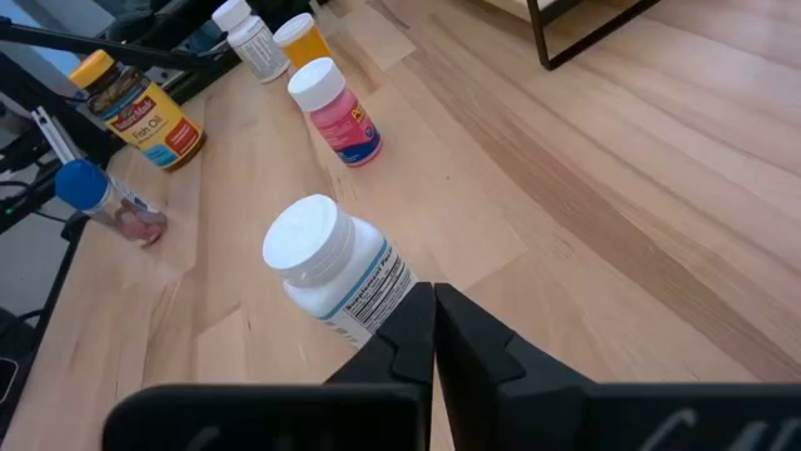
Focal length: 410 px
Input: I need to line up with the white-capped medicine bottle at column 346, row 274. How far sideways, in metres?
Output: left: 0.03 meters
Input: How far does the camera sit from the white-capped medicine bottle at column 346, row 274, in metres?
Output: 0.18 meters
